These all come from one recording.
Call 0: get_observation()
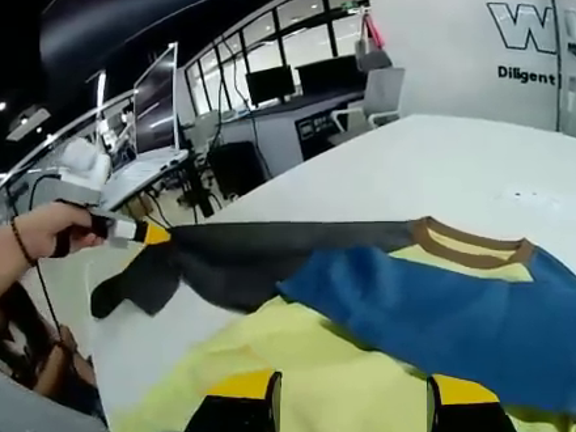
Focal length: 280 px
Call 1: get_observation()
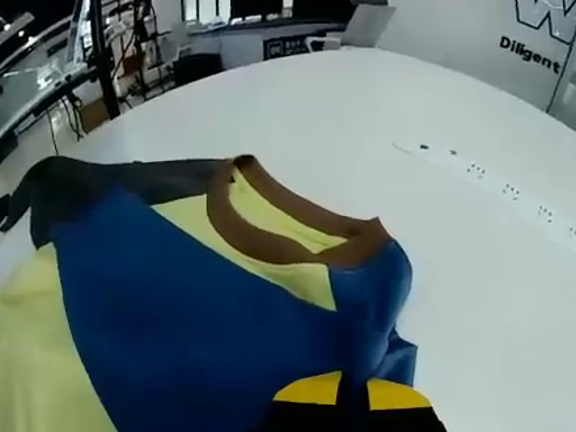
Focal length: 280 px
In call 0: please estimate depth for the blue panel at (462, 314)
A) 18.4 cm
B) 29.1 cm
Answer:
A)
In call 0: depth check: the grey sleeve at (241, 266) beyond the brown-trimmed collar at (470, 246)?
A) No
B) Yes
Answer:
B)
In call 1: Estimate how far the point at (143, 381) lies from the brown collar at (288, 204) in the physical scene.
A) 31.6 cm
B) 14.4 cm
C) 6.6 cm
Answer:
B)
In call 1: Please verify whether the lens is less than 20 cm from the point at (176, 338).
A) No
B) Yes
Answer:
B)
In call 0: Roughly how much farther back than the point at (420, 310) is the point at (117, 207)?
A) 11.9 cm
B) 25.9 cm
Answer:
B)
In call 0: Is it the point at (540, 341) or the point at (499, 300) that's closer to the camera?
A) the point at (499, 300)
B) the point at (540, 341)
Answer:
B)
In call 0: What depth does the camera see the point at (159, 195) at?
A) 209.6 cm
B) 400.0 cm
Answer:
B)
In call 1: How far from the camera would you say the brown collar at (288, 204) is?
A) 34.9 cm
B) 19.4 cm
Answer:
B)
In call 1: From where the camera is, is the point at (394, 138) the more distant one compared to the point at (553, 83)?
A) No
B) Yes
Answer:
A)
